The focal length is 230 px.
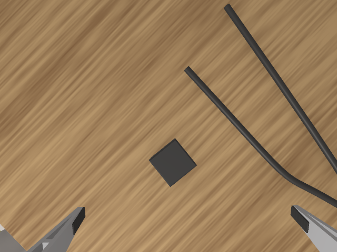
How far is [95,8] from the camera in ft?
0.784

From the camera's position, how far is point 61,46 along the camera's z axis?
23.8 centimetres

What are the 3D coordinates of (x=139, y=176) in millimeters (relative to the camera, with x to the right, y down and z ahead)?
(-30, 52, 232)

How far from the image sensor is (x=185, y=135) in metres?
0.233

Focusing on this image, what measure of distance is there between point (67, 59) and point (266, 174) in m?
0.235

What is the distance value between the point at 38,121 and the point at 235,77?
0.207 m

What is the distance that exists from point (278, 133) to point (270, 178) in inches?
1.82

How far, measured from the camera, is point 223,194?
0.230 metres

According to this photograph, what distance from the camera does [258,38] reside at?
0.770ft

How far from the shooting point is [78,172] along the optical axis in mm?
233

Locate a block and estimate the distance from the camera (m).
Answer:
[172, 162], 0.201 m

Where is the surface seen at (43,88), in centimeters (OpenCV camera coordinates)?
(-13.0, -3.8, 23.7)

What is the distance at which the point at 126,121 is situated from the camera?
234 mm

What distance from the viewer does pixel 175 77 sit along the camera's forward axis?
235mm

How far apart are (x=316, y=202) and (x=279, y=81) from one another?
0.414ft
